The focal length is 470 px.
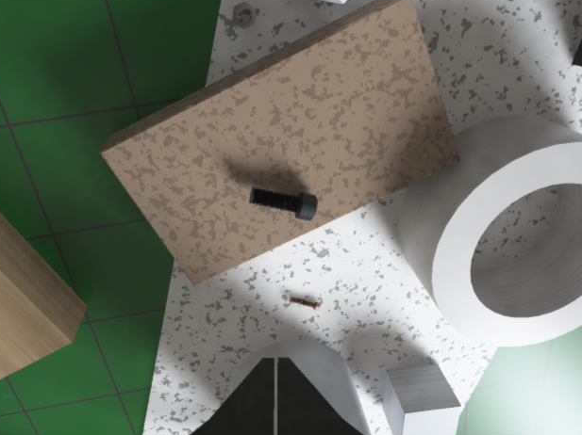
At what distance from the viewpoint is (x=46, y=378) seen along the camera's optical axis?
282 millimetres

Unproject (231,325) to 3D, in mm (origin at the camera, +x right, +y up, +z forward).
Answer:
(-36, -65, 281)

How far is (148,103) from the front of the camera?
0.219m

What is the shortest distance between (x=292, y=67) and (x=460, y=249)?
11.4 cm

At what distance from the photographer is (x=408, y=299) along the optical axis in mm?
291

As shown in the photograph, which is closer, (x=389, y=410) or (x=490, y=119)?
(x=490, y=119)

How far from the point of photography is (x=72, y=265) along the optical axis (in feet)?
0.823

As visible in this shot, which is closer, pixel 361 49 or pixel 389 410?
pixel 361 49

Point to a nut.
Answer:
[252, 19]

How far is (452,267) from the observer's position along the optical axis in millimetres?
224

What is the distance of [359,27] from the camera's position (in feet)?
0.623

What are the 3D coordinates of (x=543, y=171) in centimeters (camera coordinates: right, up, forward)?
(11.2, 2.0, 20.7)

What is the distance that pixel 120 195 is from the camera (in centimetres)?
23.7

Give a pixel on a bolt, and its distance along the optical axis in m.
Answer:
(287, 202), 0.210 m

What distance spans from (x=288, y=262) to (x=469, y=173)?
108mm

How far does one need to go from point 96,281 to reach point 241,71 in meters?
0.141

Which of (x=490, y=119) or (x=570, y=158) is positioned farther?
(x=490, y=119)

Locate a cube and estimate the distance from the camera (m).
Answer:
[421,406], 0.286 m

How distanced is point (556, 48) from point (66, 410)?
1.143 feet

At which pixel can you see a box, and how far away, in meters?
(290, 137), 0.206 meters

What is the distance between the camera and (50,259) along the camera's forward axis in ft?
0.812
